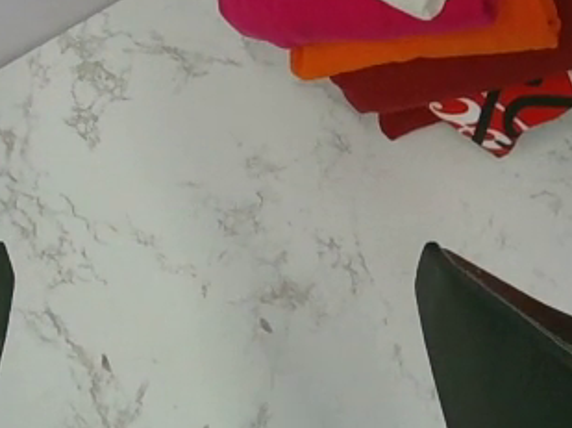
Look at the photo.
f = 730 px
Operator: Give the 3D distance separating point (171, 175) and point (472, 412).
Robot: About 47.4 cm, straight-line.
Operator: Point (373, 193) from point (313, 99), distance?
Robot: 9.3 cm or so.
Operator: Which object, point (287, 37) or point (171, 175), has more distance to the camera?
Robot: Point (171, 175) is deeper.
Operator: What's the camera depth reading for point (373, 193)?
Robot: It's 52.3 cm away.
Operator: Camera-to-point (313, 99) range?
Robot: 56.3 cm, roughly.
Operator: Which one is more in the foreground, point (211, 180) or point (472, 412)?
Robot: Point (472, 412) is closer.
Operator: Compute the depth of point (465, 325) in camera coordinates.
Robot: Somewhere near 12.7 cm.
